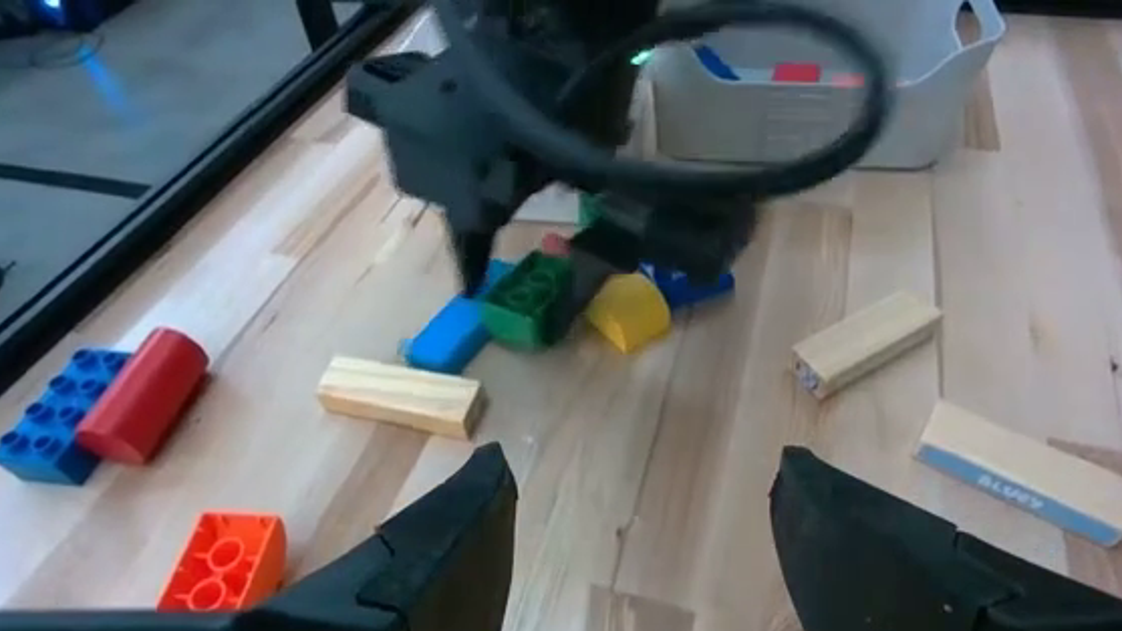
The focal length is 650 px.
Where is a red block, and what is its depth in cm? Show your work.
Location: (123, 430)
Edges: (103, 456), (193, 341)
Size in the image = sqrt((193 - 103)^2 + (456 - 341)^2) = 146 px
Physical size: about 6.4 cm
Depth = focal length * physical size / size in the image = 650 * 6.4 / 146 = 28.5 cm
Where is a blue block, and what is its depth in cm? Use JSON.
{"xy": [39, 452], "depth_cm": 28.0}
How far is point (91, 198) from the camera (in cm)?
209.1
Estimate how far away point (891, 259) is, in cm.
35.8
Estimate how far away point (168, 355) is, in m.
0.309
